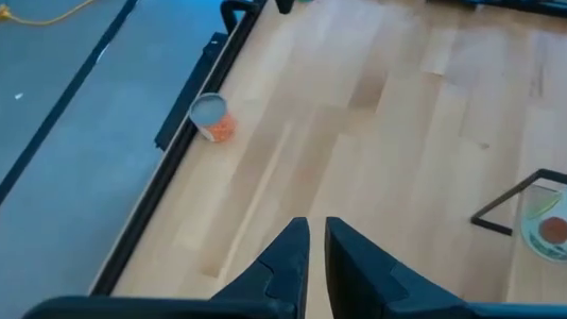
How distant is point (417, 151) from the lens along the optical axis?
22.29 inches

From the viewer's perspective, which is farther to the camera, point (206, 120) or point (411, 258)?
point (206, 120)

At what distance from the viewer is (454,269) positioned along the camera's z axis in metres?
0.483

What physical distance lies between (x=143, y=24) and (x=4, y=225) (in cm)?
123.3

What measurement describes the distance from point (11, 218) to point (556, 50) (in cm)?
198.2

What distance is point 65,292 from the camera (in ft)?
4.368

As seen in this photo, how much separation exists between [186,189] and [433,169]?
407 mm

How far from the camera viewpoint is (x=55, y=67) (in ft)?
6.184

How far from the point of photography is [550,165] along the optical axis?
0.533 m

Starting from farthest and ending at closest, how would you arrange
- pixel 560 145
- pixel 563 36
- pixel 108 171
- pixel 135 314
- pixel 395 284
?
1. pixel 108 171
2. pixel 563 36
3. pixel 560 145
4. pixel 395 284
5. pixel 135 314

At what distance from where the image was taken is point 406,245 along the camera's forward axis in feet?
1.654

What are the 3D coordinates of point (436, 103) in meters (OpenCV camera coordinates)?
(0.267, -0.097, 0.602)

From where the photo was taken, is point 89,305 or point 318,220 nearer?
point 89,305

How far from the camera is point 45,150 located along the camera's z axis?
165.0 centimetres

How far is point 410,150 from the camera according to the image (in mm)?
569

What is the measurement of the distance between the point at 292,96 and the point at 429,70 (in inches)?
10.02

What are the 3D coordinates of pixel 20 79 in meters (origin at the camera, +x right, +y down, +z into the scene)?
(-1.441, -0.439, 1.877)
